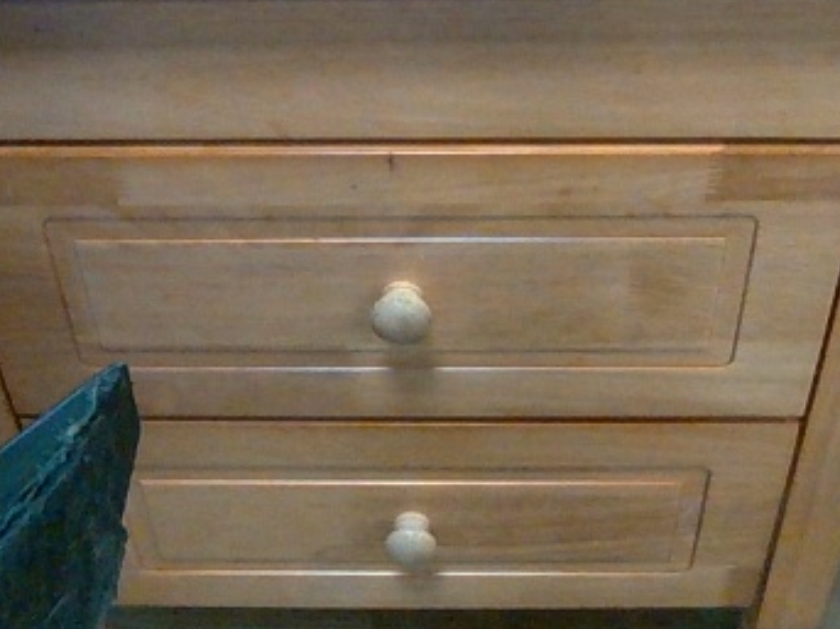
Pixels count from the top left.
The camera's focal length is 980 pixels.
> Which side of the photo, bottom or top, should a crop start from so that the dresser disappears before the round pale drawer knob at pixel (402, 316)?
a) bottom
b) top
b) top
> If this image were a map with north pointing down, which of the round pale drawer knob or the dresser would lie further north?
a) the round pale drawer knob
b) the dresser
a) the round pale drawer knob
